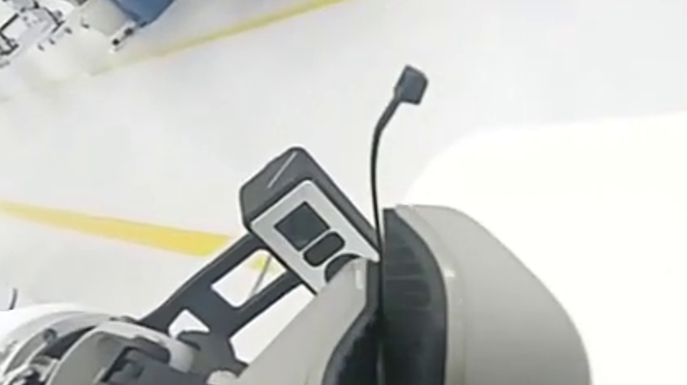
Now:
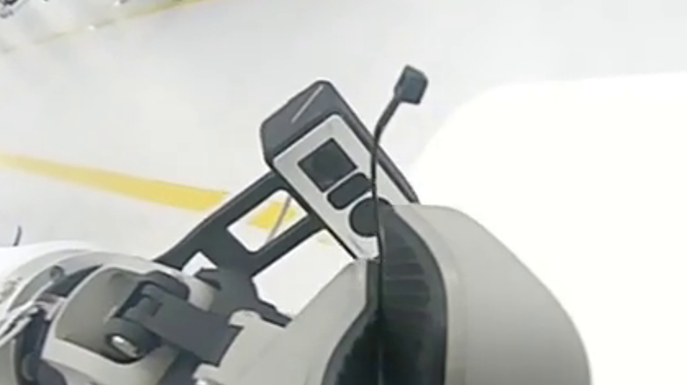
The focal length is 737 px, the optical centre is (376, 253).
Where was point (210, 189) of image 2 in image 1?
[202, 231]
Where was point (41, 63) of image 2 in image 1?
[38, 111]
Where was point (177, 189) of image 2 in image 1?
[171, 232]
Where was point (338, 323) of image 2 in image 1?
moved
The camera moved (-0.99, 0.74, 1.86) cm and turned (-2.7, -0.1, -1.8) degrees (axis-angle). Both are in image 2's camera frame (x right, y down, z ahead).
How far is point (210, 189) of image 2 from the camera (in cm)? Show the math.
In image 1: (202, 231)
Lens distortion: small
Without the rotation = (202, 231) rotated by (2.7, 0.1, 1.8) degrees = (204, 191)
Shift in x = 204 − 210 = -6 px, too small to triangulate
Depth ≈ 251.5 cm
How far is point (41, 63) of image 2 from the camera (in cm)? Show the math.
In image 1: (38, 111)
Lens distortion: small
Without the rotation = (38, 111) rotated by (2.7, 0.1, 1.8) degrees = (41, 64)
Shift in y = 64 − 63 = 1 px, too small to triangulate
Depth ≈ 511.3 cm
